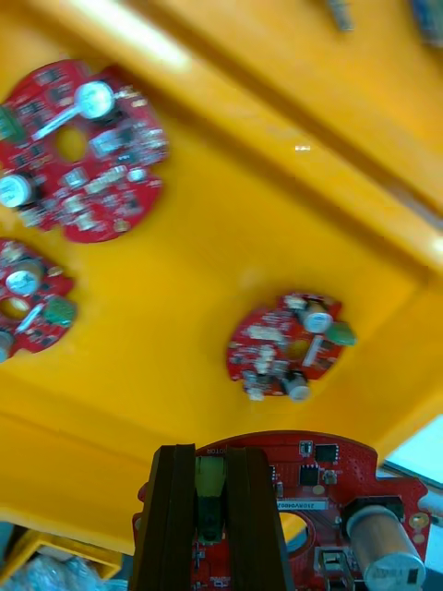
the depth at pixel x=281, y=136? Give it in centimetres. Roughly 14.0 centimetres.
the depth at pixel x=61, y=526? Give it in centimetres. Roughly 25.7 centimetres.
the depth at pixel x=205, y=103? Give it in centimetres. Roughly 13.4 centimetres.
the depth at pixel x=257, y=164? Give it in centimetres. Roughly 20.6 centimetres.
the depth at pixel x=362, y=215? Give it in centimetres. Roughly 15.6 centimetres.
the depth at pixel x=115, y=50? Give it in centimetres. Roughly 12.5 centimetres.
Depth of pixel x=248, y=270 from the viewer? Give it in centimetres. Roughly 23.7 centimetres.
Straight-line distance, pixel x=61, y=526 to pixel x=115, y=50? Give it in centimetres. Roughly 29.7 centimetres.
